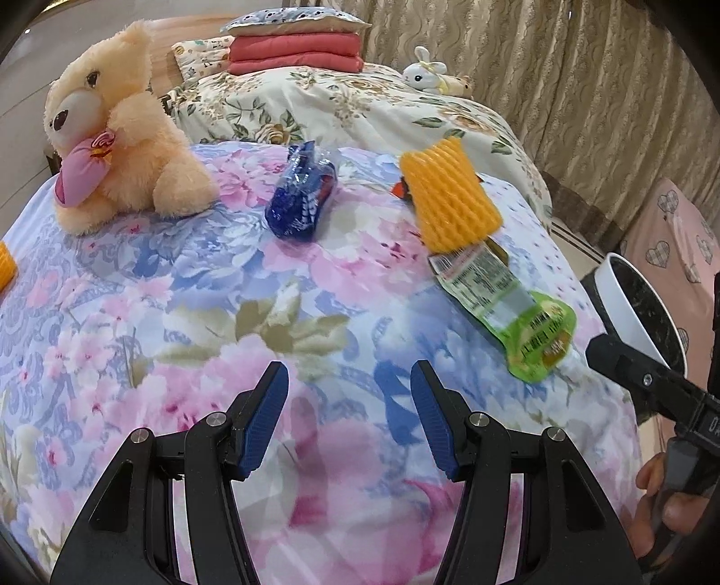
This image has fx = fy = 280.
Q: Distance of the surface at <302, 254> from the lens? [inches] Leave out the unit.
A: 7.8
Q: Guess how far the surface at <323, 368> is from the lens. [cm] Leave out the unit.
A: 14.5
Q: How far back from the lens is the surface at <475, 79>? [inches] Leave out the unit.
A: 44.9
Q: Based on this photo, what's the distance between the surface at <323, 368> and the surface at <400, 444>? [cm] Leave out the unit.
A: 5.7
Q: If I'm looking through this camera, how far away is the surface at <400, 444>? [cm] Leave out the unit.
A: 12.2
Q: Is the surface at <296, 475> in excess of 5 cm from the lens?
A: yes
